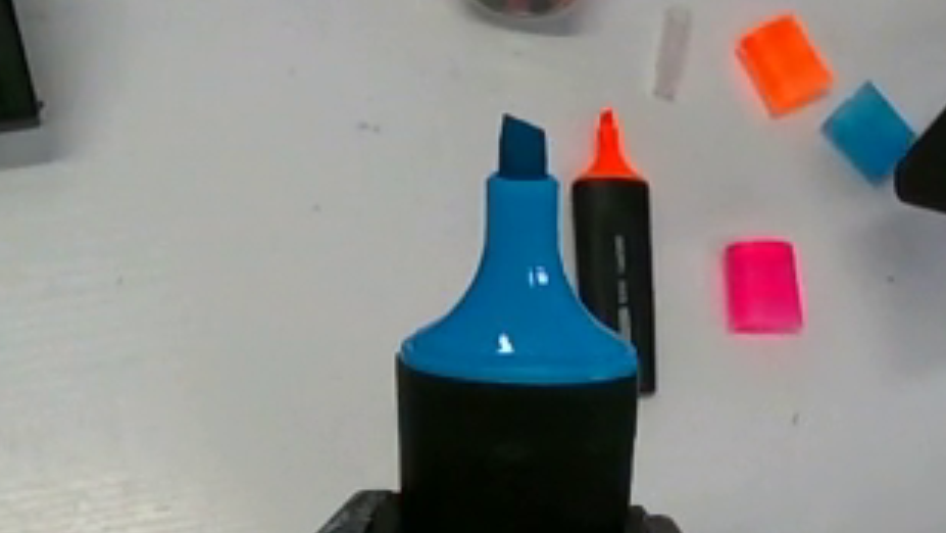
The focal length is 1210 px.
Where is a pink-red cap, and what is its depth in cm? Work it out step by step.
Pixel: (763, 289)
Edge pixels: (765, 240), (765, 332)
Size in the image = 332 - 240 = 92 px
Real size ≈ 3.3 cm
Depth = focal length * real size / size in the image = 1210 * 3.3 / 92 = 43.4 cm
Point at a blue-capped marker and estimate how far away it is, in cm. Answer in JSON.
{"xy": [518, 387], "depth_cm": 12.8}
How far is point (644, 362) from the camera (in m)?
0.402
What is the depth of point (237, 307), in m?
0.377
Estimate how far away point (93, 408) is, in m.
0.358
